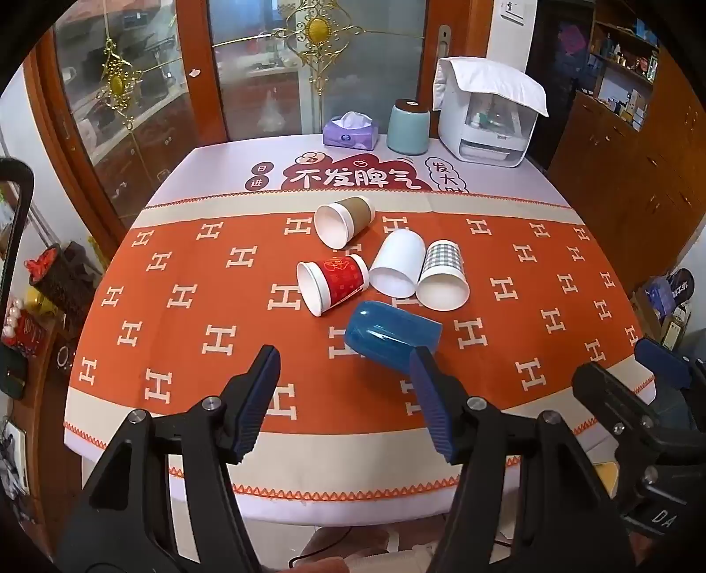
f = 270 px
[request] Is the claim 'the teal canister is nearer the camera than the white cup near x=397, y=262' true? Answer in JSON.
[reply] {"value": "no"}
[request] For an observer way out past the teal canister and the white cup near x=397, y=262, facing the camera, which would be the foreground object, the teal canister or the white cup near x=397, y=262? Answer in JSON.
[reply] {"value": "the teal canister"}
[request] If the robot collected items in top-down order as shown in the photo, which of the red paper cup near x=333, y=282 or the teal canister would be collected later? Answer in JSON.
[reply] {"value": "the red paper cup"}
